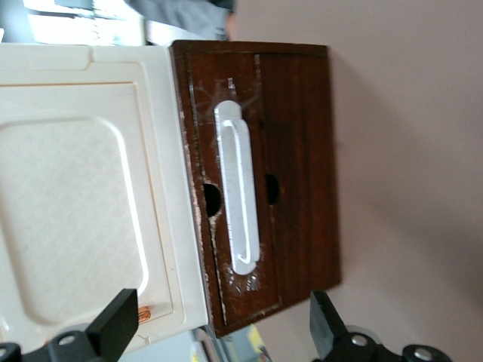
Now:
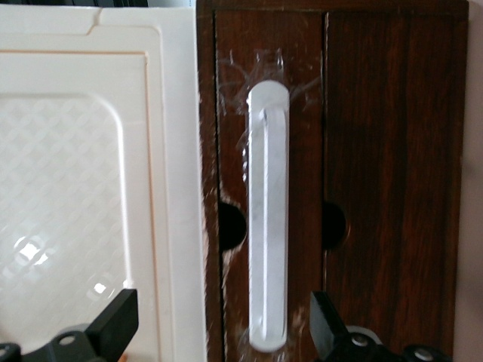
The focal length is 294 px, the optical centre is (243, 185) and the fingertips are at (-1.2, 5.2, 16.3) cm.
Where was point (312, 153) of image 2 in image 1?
[256, 144]
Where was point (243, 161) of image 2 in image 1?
[215, 155]
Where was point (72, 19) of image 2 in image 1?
[71, 57]
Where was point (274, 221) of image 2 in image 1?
[247, 190]
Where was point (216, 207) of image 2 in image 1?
[202, 188]
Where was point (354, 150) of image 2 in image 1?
[280, 140]
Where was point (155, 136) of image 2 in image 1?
[149, 144]
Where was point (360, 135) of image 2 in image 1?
[282, 130]
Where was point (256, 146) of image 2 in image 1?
[224, 144]
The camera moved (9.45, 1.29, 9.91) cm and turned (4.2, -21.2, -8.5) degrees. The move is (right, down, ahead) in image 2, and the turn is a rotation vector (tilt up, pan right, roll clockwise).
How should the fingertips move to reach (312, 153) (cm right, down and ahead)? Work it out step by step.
Same point in image 1: (256, 144)
Lens distortion: small
Corrected for the turn = (256, 144) rotated by (-4.2, 21.2, 8.5) degrees = (376, 174)
Disparity in x = 376 − 312 = 64 px
Pixels from centre = 376 − 243 = 133 px
Depth = (focal length × move right − pixels from centre × move ahead) / disparity = (294 × 9.45 − 133 × 9.91) / 64 = (2778.3 − 1318.03) / 64 = 1460.27 / 64 = 22.8 cm
Right of the camera = (x − centre x) × depth / focal length = (312 − 243) × 22.8 / 294 = 5.4 cm
Down from the camera = (y − centre y) × depth / focal length = (153 − 185) × 22.8 / 294 = -2.5 cm
From the fingertips = (right, down, depth) − fingertips = (5.4, -2.5, 22.8) − (-1.2, 5.2, 16.3) = (6.6, -7.7, 6.5) cm
Between the fingers? no
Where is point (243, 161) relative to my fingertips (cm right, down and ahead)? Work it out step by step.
Same point in image 1: (215, 155)
Lens distortion: small
Corrected for the turn = (215, 155) rotated by (-4.2, 21.2, 8.5) degrees = (329, 181)
Disparity in x = 329 − 243 = 86 px
Pixels from centre = 329 − 243 = 86 px
Depth = (focal length × move right − pixels from centre × move ahead) / disparity = (294 × 9.45 − 86 × 9.91) / 86 = (2778.3 − 852.26) / 86 = 1926.04 / 86 = 22.4 cm
Right of the camera = (x − centre x) × depth / focal length = (243 − 243) × 22.4 / 294 = 0.0 cm
Down from the camera = (y − centre y) × depth / focal length = (161 − 185) × 22.4 / 294 = -1.8 cm
From the fingertips = (right, down, depth) − fingertips = (0.0, -1.8, 22.4) − (-1.2, 5.2, 16.3) = (1.2, -7.0, 6.1) cm
Between the fingers? no
